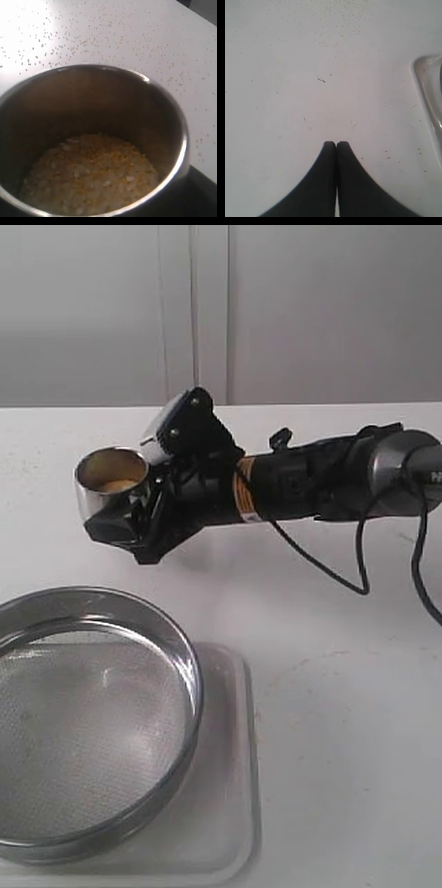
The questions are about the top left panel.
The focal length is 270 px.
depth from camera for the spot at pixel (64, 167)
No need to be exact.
approximately 12 cm

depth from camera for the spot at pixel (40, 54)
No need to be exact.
approximately 32 cm

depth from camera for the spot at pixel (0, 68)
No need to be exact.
approximately 29 cm

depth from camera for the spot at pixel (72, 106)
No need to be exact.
approximately 12 cm

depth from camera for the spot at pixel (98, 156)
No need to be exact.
approximately 12 cm

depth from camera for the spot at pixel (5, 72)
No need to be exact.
approximately 29 cm

